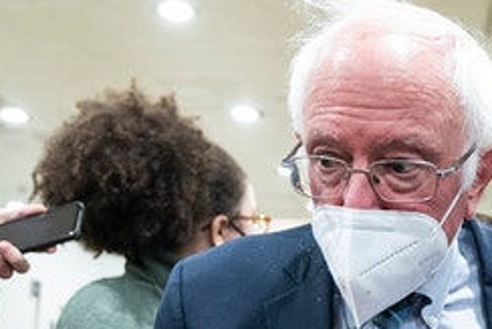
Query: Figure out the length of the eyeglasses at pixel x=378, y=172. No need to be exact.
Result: 14 centimetres
